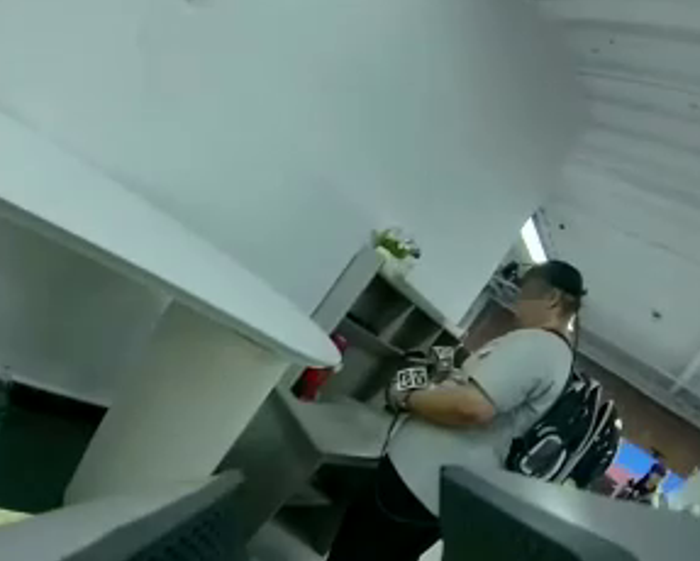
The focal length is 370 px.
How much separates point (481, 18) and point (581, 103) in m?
1.039

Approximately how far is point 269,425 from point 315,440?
0.248m

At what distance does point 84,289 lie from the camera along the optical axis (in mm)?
859

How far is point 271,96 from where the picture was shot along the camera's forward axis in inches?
37.88

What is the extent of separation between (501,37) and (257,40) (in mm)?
1065

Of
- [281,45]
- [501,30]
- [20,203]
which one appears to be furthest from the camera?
[501,30]

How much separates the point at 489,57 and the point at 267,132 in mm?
1010

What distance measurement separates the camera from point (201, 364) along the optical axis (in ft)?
2.063

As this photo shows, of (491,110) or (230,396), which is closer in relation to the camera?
(230,396)

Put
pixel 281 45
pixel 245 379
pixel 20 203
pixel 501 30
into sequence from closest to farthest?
pixel 20 203 → pixel 245 379 → pixel 281 45 → pixel 501 30

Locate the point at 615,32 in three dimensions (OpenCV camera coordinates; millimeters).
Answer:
(1250, -1160, 1324)

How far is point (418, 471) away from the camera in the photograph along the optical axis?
0.882 metres

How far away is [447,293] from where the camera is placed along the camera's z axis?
1.750 meters

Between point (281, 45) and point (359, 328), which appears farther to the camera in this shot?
point (359, 328)

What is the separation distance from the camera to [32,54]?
596 millimetres

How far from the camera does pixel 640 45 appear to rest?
1.282 meters

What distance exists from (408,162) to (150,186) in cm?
88.1

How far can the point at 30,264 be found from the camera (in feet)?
2.466

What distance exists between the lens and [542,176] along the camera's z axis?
187.4 cm

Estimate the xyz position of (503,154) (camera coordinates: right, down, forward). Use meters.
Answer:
(0.720, -0.588, 1.611)

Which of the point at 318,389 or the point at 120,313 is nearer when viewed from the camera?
the point at 120,313

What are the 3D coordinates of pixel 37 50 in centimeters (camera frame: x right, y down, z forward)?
(-70.0, -52.5, 59.7)

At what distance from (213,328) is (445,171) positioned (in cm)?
115.4
